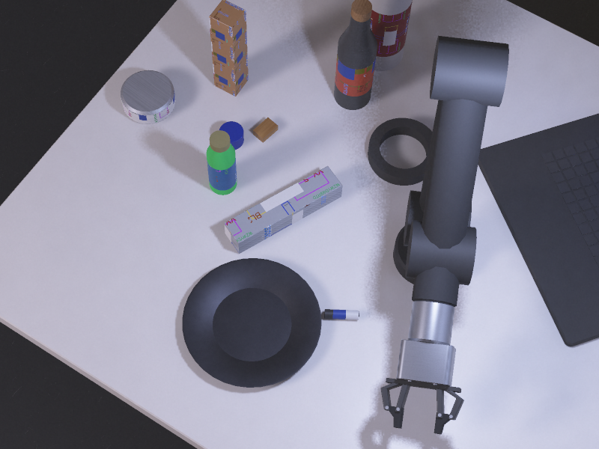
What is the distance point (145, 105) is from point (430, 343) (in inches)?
24.12

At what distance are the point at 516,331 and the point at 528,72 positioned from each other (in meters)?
0.461

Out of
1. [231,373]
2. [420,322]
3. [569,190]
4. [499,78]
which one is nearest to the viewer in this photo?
[499,78]

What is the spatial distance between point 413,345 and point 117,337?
0.441m

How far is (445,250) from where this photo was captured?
1.557 meters

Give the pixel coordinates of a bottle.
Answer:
(356, 59)

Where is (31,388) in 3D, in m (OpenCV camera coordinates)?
(-0.601, 0.369, 2.624)

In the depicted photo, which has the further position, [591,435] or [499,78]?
[591,435]

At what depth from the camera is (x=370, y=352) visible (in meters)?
1.695

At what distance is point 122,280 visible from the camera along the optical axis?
1.740 metres

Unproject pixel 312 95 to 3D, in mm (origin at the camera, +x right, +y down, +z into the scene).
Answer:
(21, -209, 1894)

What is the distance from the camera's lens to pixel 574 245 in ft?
5.799

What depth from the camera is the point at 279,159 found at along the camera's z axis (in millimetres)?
1839

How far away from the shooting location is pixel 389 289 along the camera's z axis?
1742 millimetres

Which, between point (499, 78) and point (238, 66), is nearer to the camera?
point (499, 78)

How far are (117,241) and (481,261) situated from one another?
0.550m

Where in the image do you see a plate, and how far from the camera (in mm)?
(251, 322), 1709 mm

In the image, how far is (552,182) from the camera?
1.816m

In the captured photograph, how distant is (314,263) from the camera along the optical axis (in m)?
1.759
